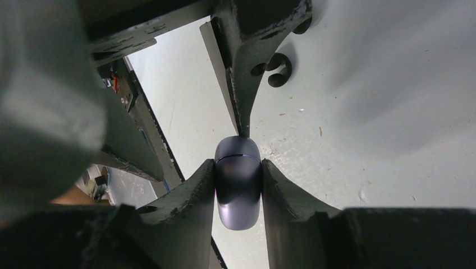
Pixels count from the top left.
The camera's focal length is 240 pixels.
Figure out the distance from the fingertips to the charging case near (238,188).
2.6 centimeters, roughly.
